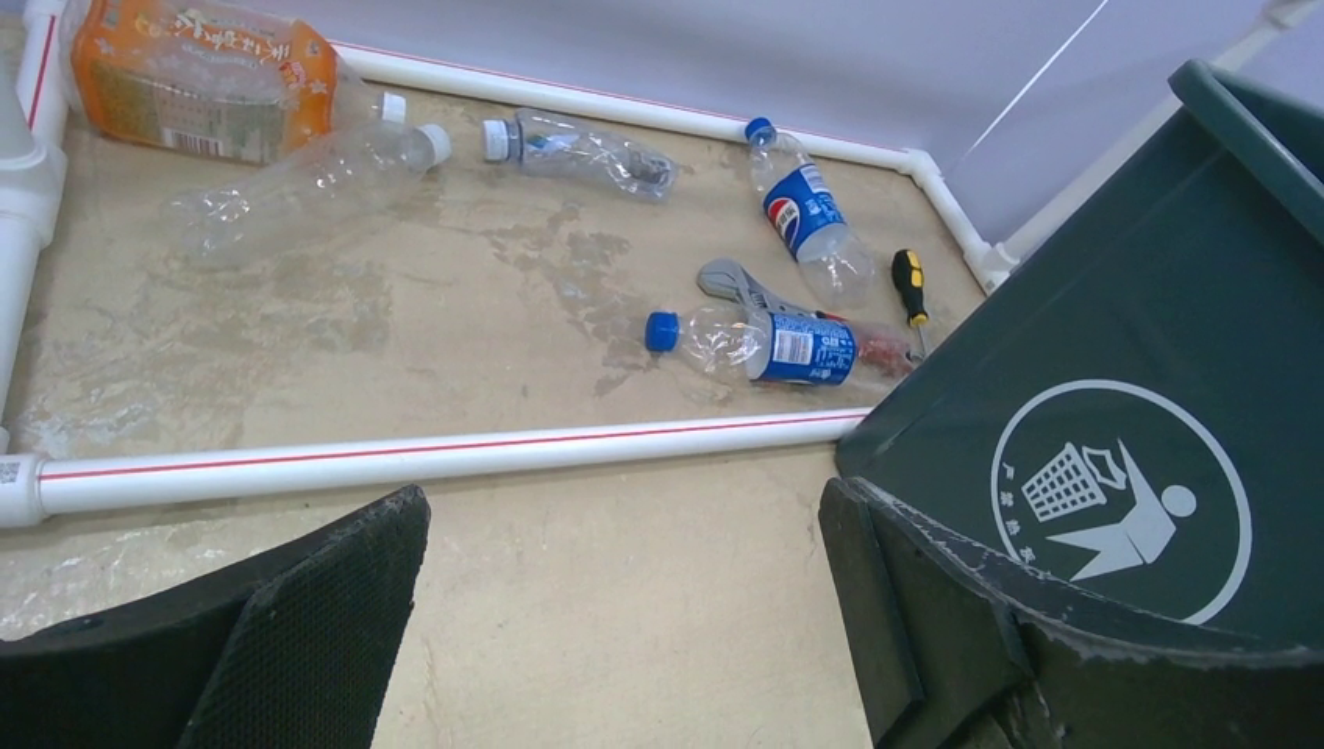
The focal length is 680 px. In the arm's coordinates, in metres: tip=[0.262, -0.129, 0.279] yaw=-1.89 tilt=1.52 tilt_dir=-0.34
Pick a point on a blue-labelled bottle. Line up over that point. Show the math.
Blue-labelled bottle: pixel (775, 344)
Where the gripper would land: (454, 727)
Gap right in the image ≈ 0.186 m
Gap up in the image ≈ 0.283 m
Image right, in the arm's axes = (cos(yaw), sin(yaw)) = (cos(-1.89), sin(-1.89)) = (-0.314, -0.949)
Image up, in the arm's axes = (-sin(yaw), cos(yaw)) = (0.949, -0.314)
Move = gap right × image right + gap up × image up = 0.186 × (-0.314, -0.949) + 0.283 × (0.949, -0.314) = (0.210, -0.265) m
Goal = tip + move = (0.262, -0.129) + (0.210, -0.265) = (0.472, -0.394) m
Length of the move = √(0.210² + (-0.265)²) = 0.338 m
Already lined up (within 0.02 m)? 0.338 ≥ 0.02, so no
